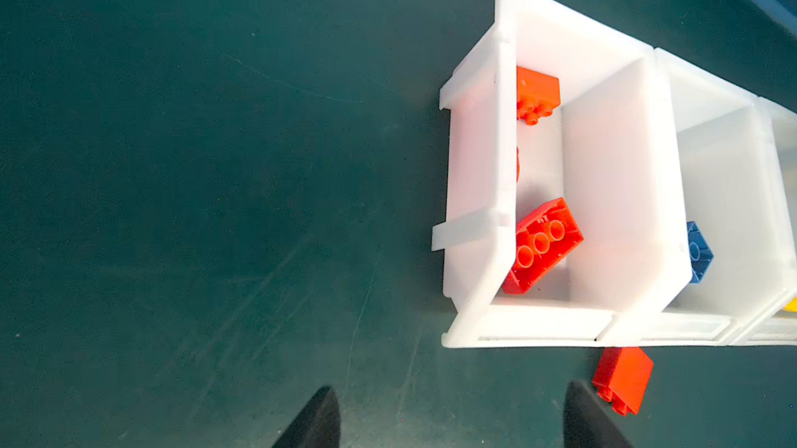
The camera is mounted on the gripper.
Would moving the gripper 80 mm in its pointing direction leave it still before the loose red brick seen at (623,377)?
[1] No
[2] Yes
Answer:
2
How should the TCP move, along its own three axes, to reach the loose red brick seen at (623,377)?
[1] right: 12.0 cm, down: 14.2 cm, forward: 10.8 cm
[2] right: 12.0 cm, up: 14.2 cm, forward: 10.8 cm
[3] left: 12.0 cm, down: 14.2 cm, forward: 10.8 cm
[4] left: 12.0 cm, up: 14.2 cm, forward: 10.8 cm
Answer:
1
